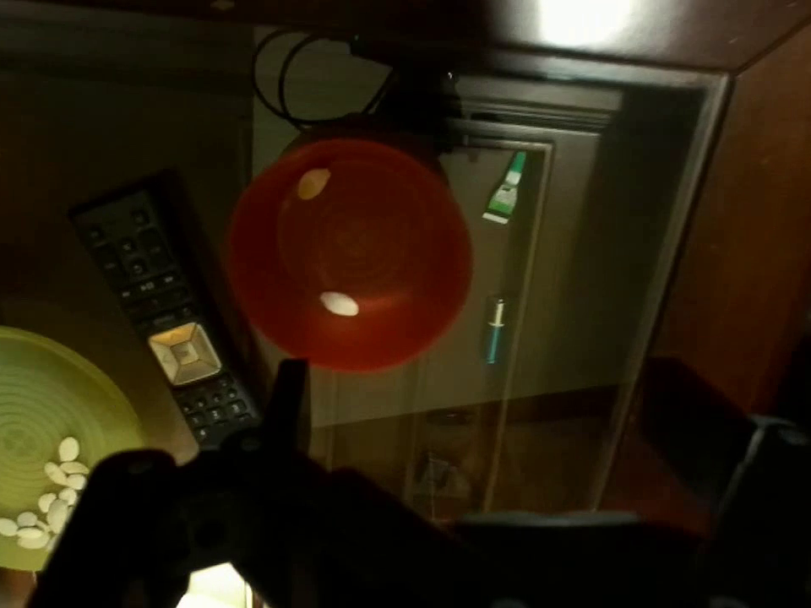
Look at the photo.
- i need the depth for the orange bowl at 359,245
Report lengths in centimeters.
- Looks like 33.8 cm.
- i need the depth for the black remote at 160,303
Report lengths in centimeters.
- Looks like 33.6 cm.
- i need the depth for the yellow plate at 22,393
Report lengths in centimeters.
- Looks like 39.1 cm.
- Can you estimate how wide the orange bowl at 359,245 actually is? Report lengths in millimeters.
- About 120 mm across.
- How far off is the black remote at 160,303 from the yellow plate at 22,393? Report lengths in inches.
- About 5.2 in, straight-line.
